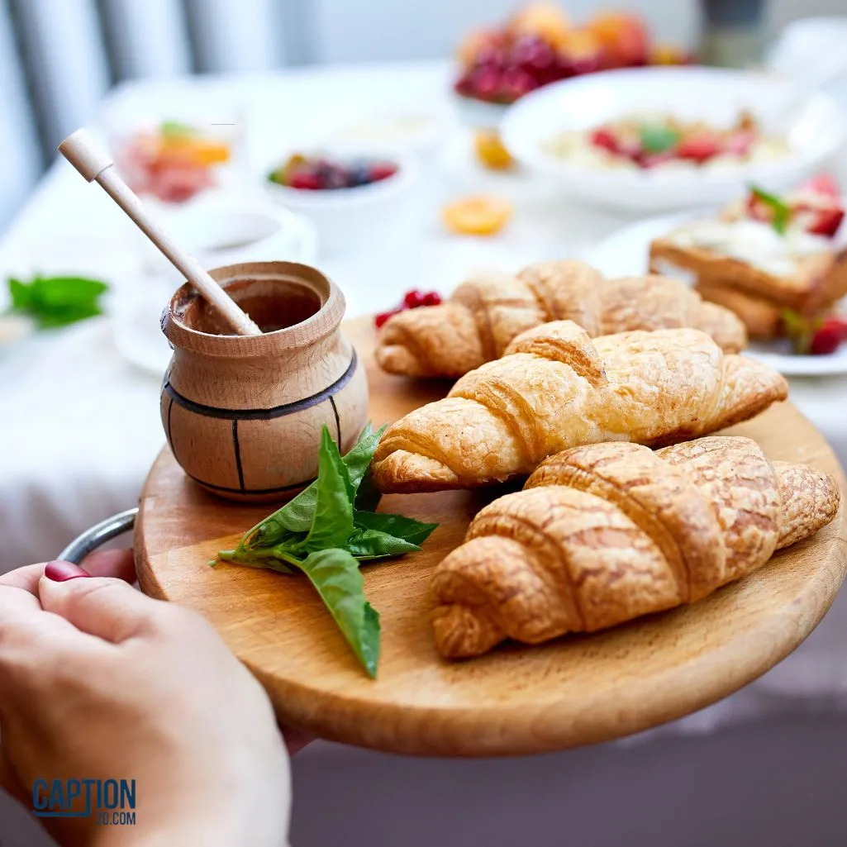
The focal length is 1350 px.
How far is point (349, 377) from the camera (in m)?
0.487
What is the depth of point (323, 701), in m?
0.408
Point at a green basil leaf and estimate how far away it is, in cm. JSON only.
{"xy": [309, 497], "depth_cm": 45.5}
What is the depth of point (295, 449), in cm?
47.2
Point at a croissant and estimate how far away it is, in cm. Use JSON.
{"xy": [572, 406], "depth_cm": 46.7}
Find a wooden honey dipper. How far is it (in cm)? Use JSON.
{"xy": [151, 226], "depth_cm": 46.7}
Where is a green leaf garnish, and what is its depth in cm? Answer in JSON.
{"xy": [335, 539], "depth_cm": 45.0}
